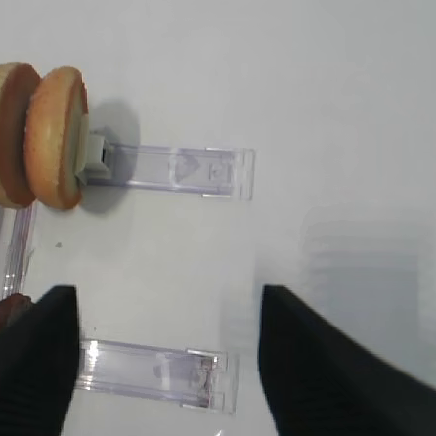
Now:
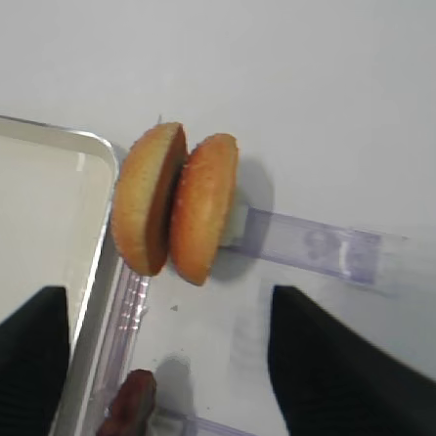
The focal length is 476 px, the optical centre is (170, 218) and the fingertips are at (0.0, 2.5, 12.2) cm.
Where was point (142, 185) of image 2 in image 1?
out of view
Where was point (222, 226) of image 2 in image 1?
[61, 143]
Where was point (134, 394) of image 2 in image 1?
[1, 309]
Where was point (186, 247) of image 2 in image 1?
[33, 168]
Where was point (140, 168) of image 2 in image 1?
out of view
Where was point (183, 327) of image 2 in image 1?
[69, 261]
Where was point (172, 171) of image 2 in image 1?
[20, 105]
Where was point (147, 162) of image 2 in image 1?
out of view
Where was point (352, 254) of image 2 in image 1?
[209, 171]
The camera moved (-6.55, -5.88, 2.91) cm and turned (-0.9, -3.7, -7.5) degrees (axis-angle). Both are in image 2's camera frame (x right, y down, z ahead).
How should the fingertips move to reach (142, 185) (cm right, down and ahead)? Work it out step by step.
Match in image 1: out of view, so can't triangulate
Depth: about 24.8 cm
Right of the camera = (x - centre x) * depth / focal length = (142 - 170) * 24.8 / 476 = -1.5 cm
Down from the camera = (y - centre y) * depth / focal length = (185 - 218) * 24.8 / 476 = -1.7 cm
Offset = (right, down, depth) - fingertips = (-1.5, -1.7, 24.8) - (0.0, 2.5, 12.2) = (-1.5, -4.2, 12.6) cm
If I closed now, would that point be between the fingertips? no
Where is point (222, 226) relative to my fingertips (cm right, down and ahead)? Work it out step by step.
Match in image 1: (61, 143)
Lens distortion: small
With the camera's turn undone = (61, 143) rotated by (0.9, 3.7, 7.5) degrees = (104, 125)
Parallax in x = 104 - 222 = -118 px
Pixels from centre = 104 - 170 = -66 px
Depth = (focal length * move right - pixels from centre * move ahead) / parallax = (476 * (-6.55) - (-66) * 2.91) / (-118) = (-3117.8 - (-192.06)) / (-118) = -2925.74 / (-118) = 24.8 cm
Right of the camera = (x - centre x) * depth / focal length = (222 - 170) * 24.8 / 476 = 2.7 cm
Down from the camera = (y - centre y) * depth / focal length = (226 - 218) * 24.8 / 476 = 0.4 cm
Offset = (right, down, depth) - fingertips = (2.7, 0.4, 24.8) - (0.0, 2.5, 12.2) = (2.7, -2.1, 12.6) cm
If I closed now, would that point be between the fingertips? no
